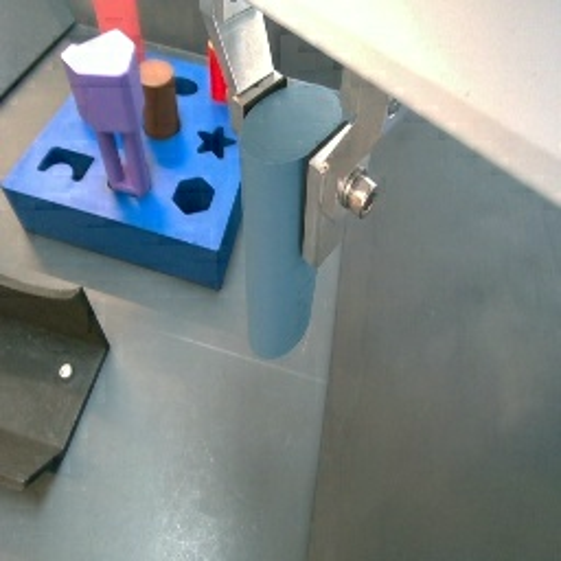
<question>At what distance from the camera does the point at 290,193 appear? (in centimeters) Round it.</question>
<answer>Looks like 12 cm.</answer>
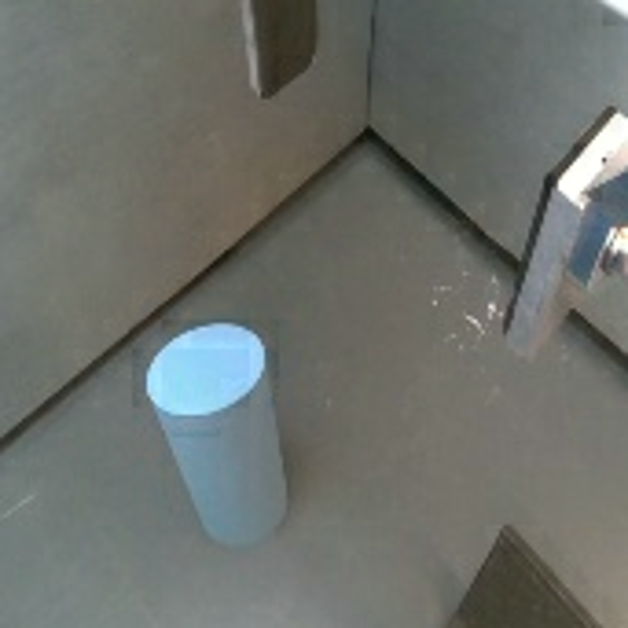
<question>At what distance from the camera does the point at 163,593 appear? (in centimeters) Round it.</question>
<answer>Looks like 28 cm.</answer>
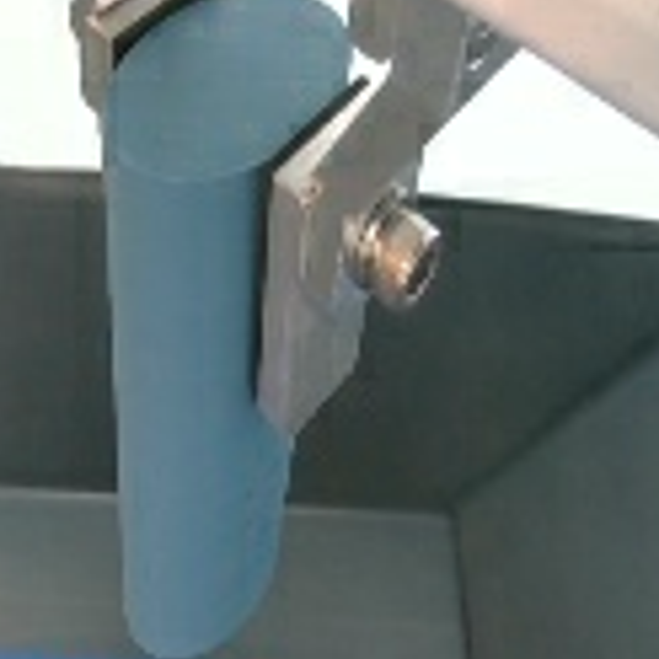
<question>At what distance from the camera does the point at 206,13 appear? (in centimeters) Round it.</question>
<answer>Looks like 14 cm.</answer>
